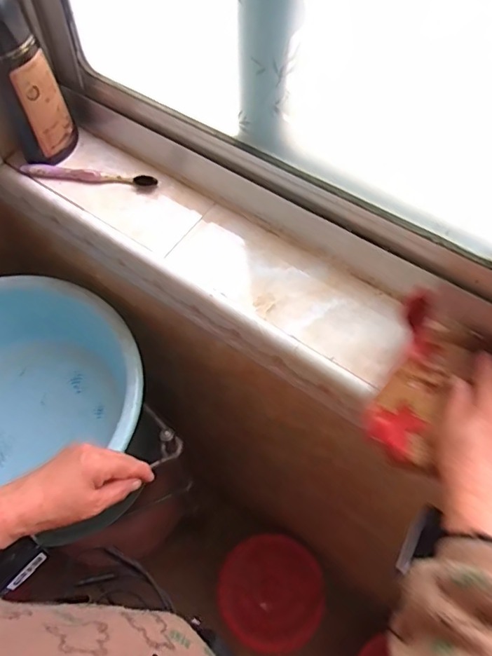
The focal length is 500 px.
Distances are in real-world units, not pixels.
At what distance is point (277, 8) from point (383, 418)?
14.71 inches

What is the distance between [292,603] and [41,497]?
2.476 feet

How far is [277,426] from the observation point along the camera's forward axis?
0.734 meters

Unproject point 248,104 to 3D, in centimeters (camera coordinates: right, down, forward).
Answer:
(0.2, -22.8, 51.0)

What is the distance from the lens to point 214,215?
0.617 metres

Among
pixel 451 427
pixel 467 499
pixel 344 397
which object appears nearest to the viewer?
pixel 467 499

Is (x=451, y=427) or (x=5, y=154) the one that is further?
(x=5, y=154)

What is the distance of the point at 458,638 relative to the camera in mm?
349

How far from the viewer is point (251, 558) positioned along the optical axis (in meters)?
1.096

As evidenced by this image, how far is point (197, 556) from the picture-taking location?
1.349m

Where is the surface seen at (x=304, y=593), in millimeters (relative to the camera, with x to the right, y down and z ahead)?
(120, 543, 1028)

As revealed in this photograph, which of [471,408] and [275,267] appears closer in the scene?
[471,408]

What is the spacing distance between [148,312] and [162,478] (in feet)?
1.294

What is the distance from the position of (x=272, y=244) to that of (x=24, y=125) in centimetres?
33.2

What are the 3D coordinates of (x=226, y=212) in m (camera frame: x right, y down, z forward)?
(-0.024, -0.144, 0.622)

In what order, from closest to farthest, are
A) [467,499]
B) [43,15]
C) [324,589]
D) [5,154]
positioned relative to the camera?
[467,499]
[43,15]
[5,154]
[324,589]

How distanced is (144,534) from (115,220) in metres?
0.675

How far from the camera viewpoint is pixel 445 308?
0.531 meters

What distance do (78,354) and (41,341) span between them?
0.197 ft

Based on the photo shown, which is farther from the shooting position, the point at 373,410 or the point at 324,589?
the point at 324,589

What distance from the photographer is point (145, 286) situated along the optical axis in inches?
24.71

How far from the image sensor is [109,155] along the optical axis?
0.657m

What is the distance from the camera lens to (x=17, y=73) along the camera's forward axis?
21.16 inches
